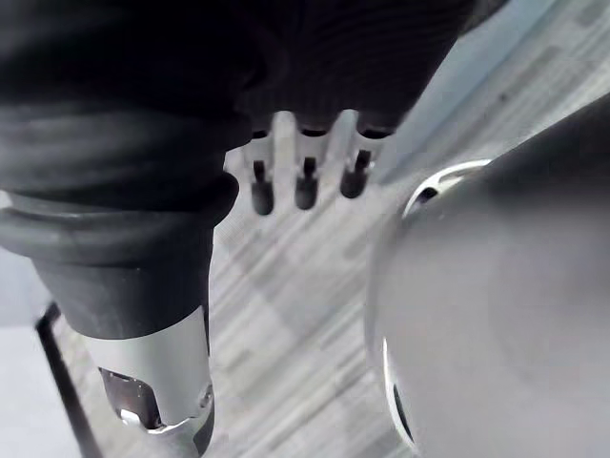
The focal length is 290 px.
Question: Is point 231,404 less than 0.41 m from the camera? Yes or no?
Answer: No

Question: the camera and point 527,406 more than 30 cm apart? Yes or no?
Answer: No

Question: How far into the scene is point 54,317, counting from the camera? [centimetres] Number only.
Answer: 103

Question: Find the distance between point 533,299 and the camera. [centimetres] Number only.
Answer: 11

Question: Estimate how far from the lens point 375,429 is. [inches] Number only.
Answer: 21

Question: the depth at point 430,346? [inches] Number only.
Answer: 6

